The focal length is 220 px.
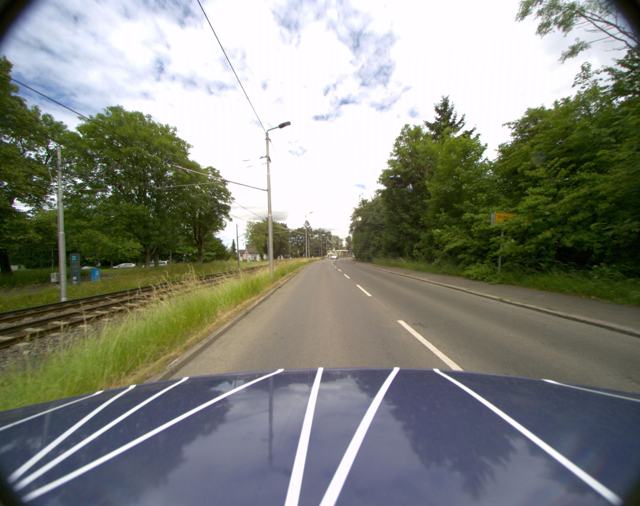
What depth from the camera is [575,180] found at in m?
7.16

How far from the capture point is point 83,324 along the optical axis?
22.0 ft

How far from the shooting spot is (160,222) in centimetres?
2411

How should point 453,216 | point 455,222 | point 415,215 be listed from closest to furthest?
1. point 455,222
2. point 453,216
3. point 415,215

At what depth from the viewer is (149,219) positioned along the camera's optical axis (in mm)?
22597

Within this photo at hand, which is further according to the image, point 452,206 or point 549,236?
point 452,206

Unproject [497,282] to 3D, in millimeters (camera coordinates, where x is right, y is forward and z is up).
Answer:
(7216, 9194, -1116)

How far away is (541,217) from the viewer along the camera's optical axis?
24.8 feet

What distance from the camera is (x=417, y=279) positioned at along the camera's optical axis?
13.0 meters

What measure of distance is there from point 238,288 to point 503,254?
10.1m

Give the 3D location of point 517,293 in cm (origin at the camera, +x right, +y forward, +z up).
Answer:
(683, 781, -130)

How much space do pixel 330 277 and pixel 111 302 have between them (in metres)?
11.8

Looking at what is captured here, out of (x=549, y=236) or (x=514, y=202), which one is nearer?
(x=549, y=236)

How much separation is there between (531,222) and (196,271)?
31.9 meters

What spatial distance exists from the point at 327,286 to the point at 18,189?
72.5 ft

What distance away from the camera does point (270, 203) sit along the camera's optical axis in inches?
482

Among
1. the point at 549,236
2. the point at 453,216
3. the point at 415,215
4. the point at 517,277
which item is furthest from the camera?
the point at 415,215

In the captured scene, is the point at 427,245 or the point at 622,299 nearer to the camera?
the point at 622,299

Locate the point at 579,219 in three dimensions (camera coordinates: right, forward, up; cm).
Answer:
(798, 696, 111)

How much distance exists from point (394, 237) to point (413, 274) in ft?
22.0

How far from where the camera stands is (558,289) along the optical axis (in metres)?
6.96

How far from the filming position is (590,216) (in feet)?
21.5

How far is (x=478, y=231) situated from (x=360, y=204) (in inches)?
1134
